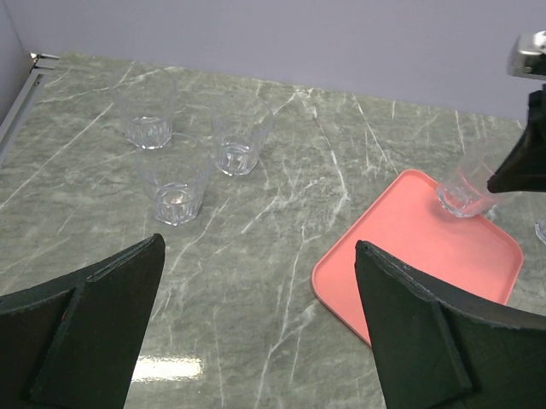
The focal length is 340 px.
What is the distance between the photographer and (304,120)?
0.592 m

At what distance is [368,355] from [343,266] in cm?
11.0

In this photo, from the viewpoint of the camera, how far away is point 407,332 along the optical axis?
0.091 meters

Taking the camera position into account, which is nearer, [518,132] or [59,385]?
[59,385]

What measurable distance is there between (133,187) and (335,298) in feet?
0.978

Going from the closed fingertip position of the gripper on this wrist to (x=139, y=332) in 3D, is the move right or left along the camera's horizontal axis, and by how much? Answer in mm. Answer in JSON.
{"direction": "left", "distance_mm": 44}

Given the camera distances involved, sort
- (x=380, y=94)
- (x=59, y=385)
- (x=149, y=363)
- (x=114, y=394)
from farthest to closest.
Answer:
(x=380, y=94), (x=149, y=363), (x=114, y=394), (x=59, y=385)

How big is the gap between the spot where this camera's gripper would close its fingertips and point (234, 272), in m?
0.266

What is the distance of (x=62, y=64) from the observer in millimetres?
546

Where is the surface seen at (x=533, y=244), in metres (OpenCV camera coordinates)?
(0.425, 0.062, 0.537)

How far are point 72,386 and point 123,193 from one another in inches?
15.12

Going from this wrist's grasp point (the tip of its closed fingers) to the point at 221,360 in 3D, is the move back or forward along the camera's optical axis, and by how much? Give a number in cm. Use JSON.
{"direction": "forward", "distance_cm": 19.8}

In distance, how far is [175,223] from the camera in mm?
424

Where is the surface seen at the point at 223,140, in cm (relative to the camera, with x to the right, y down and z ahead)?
(-7.2, -9.8, 49.3)

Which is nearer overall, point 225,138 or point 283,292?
point 283,292

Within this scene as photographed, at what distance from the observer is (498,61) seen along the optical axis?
63.1 cm

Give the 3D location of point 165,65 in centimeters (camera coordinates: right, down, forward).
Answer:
(-19.2, -25.7, 60.1)

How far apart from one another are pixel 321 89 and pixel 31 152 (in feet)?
1.629

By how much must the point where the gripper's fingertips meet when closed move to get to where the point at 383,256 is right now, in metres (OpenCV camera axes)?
(0.046, 0.000, -0.029)

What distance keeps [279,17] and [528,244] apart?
55.0 centimetres

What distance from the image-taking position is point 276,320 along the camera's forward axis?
382mm

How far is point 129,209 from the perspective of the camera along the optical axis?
0.423 metres

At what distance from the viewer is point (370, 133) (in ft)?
2.003

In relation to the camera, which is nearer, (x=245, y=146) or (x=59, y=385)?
(x=59, y=385)

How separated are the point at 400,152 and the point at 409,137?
0.054 meters

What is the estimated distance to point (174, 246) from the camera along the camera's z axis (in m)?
0.407

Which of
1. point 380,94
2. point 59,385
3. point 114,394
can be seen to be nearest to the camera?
point 59,385
